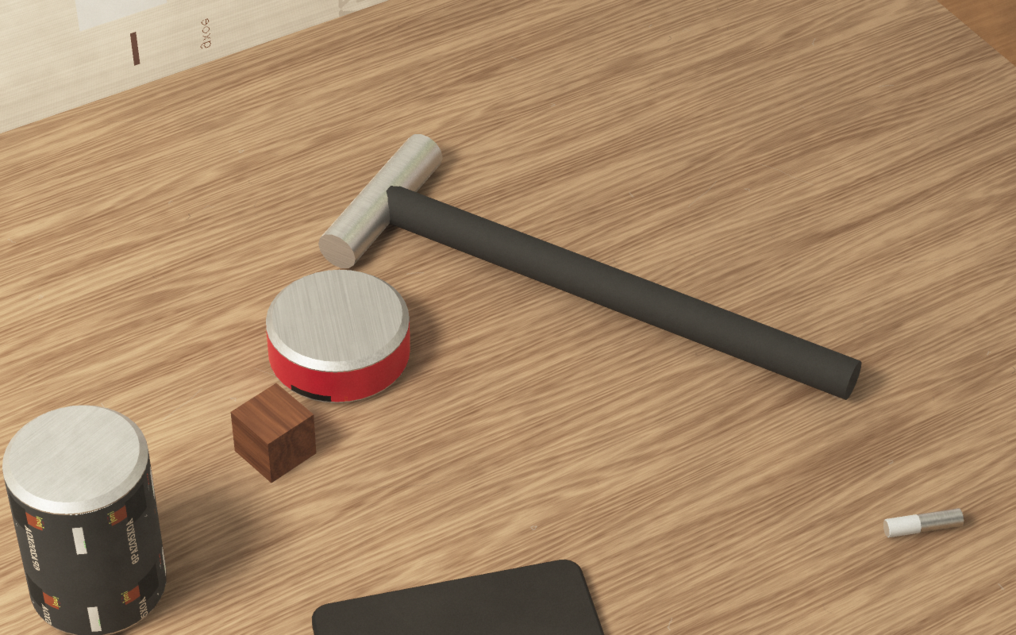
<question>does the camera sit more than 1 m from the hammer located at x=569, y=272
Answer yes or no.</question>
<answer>Yes.</answer>
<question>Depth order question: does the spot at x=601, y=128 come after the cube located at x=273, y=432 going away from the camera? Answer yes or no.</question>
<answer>Yes.</answer>
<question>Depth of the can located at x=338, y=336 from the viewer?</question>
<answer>Somewhere near 1.30 m.</answer>
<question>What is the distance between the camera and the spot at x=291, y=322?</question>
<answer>1.31 m.</answer>
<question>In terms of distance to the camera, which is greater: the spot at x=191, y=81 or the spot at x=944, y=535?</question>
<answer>The spot at x=191, y=81, it's more distant.</answer>
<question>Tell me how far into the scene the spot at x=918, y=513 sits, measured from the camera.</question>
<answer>It's 1.26 m away.</answer>
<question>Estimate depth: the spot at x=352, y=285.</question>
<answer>About 1.33 m from the camera.</answer>
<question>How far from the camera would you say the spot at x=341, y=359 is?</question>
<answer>Estimated at 1.29 m.</answer>
